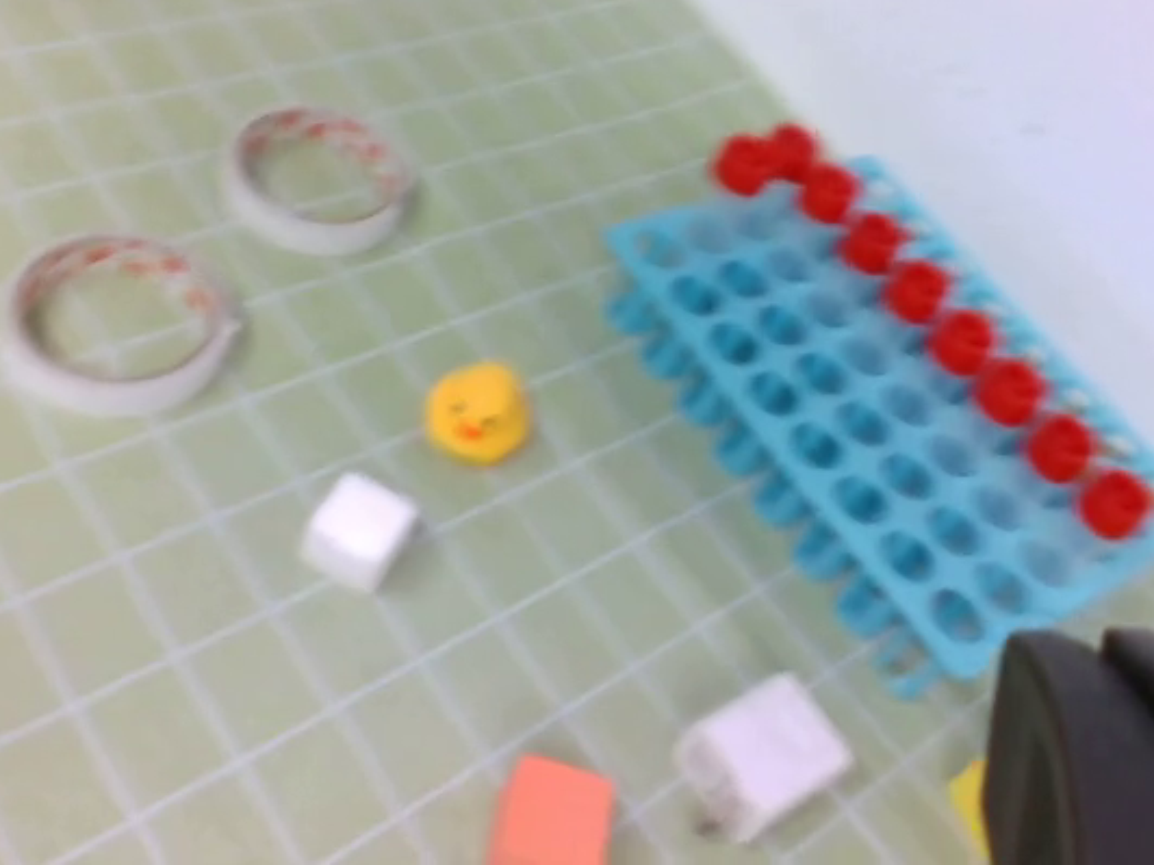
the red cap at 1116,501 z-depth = 55.6 centimetres
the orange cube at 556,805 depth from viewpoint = 46.9 centimetres
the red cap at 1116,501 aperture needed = 3.0 centimetres
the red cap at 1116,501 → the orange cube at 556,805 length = 27.0 centimetres
